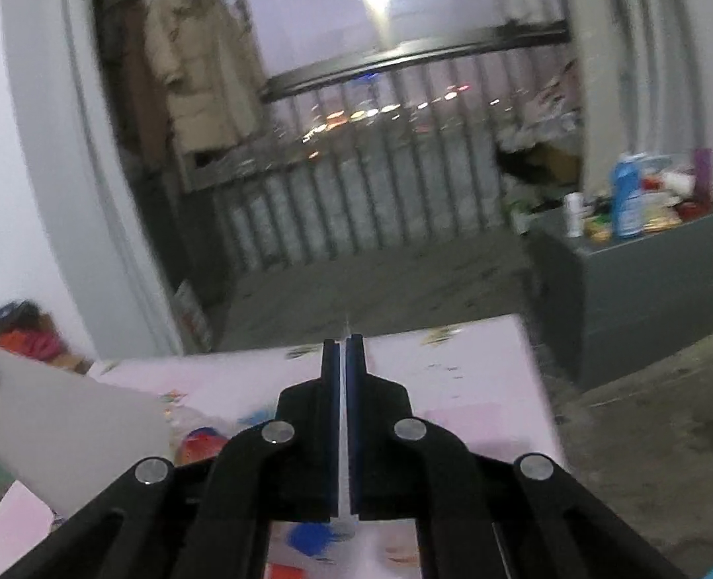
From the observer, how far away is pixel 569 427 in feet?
2.824

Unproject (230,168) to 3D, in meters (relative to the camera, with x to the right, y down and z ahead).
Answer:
(-0.753, -0.718, 2.274)

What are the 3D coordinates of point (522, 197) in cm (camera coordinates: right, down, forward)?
(86.5, -45.8, 194.7)

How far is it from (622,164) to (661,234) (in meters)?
0.195

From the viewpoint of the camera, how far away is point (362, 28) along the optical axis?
1.934 metres

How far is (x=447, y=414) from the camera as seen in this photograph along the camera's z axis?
16.00 inches

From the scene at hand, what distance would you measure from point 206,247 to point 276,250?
441 mm

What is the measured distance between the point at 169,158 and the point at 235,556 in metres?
2.009

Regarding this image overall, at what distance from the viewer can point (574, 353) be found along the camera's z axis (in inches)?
37.41

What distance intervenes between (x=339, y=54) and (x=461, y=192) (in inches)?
41.12

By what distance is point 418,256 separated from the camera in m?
2.125

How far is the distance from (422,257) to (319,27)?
143.3cm

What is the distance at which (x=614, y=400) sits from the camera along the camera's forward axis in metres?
0.876

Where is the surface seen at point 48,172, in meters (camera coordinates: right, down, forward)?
(-0.954, -0.342, 0.957)

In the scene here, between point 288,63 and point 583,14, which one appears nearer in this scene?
point 583,14

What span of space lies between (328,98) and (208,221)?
1.069m

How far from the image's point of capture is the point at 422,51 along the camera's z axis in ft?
6.026

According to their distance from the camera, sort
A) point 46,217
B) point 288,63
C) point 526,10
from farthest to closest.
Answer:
point 288,63 → point 526,10 → point 46,217

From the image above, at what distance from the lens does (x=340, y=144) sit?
7.044 ft

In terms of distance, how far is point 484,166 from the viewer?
2081mm

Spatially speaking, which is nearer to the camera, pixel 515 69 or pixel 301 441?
pixel 301 441

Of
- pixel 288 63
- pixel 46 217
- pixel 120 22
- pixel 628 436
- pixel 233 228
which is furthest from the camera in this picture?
pixel 233 228
